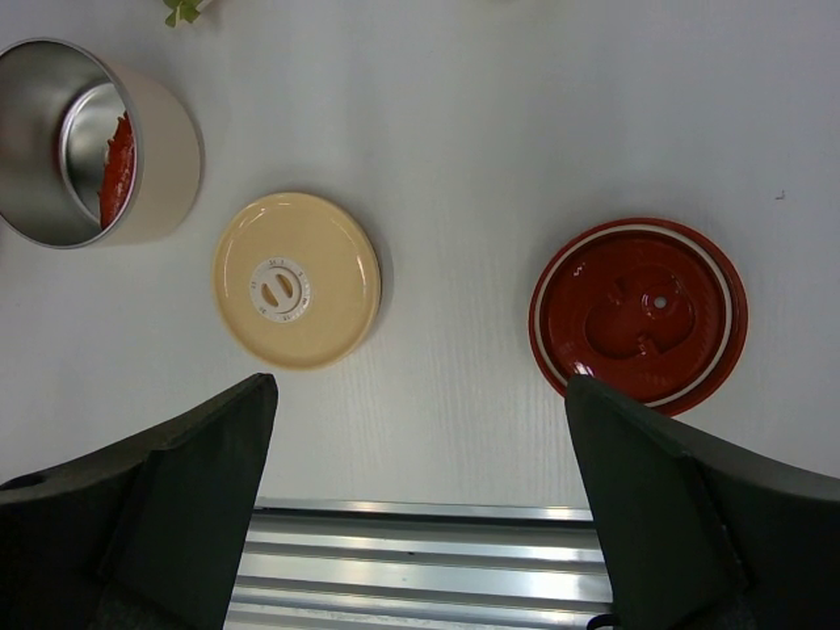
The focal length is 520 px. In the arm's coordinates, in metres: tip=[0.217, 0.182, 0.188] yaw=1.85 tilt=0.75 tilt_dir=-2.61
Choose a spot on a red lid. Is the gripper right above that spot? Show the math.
Red lid: at (639, 315)
Going straight down, the gripper lands at: (487, 311)
Gap right in the image ≈ 0.088 m
Gap up in the image ≈ 0.000 m
Image right, in the arm's axes = (cos(yaw), sin(yaw)) = (cos(1.85), sin(1.85)) = (-0.276, 0.961)
Image up, in the arm's axes = (-sin(yaw), cos(yaw)) = (-0.961, -0.276)
Move = gap right × image right + gap up × image up = 0.088 × (-0.276, 0.961) + 0.000 × (-0.961, -0.276) = (-0.024, 0.085) m
Goal = tip + move = (0.217, 0.182) + (-0.024, 0.085) = (0.193, 0.267) m
Distance to move = √((-0.024)² + 0.085²) = 0.088 m
Lined up (within 0.02 m)? 0.088 ≥ 0.02, so no
